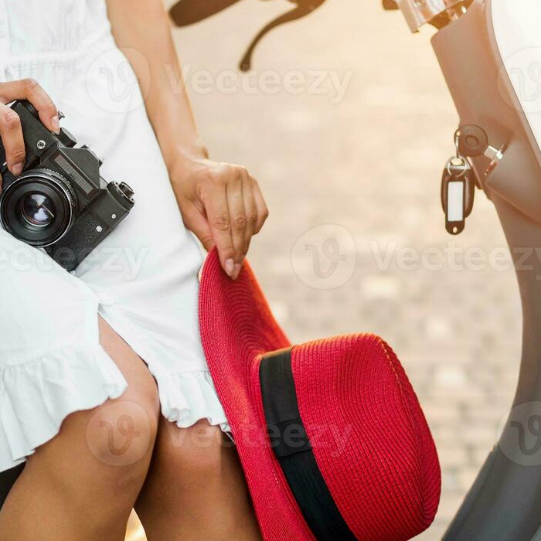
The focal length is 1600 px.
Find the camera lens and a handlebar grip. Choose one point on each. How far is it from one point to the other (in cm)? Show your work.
Camera lens: pixel (38, 208), depth ~ 127.7 cm
Handlebar grip: pixel (207, 1), depth ~ 146.1 cm
Difference in the image plane ~ 23.9 cm
Depth difference = 146.1 - 127.7 = 18.4 cm
Total distance = sqrt(difference in the image plane**2 + depth difference**2) = sqrt(23.9**2 + 18.4**2) = 30.2 cm
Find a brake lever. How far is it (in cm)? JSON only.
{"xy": [308, 4], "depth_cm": 148.9}
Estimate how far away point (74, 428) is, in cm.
122.5
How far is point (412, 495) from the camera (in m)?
1.28
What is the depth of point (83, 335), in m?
1.23
